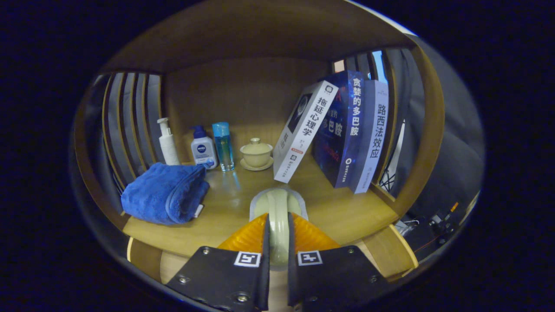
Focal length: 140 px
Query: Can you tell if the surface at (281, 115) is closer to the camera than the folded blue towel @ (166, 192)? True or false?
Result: false
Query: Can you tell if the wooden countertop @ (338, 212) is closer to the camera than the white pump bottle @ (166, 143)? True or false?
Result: true
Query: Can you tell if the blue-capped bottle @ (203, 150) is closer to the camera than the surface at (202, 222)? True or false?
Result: false
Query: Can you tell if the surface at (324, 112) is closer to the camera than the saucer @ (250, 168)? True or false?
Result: true
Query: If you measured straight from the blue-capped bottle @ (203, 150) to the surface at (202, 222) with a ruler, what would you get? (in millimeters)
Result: They're about 213 mm apart.
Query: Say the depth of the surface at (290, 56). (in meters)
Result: Somewhere near 0.297 m.
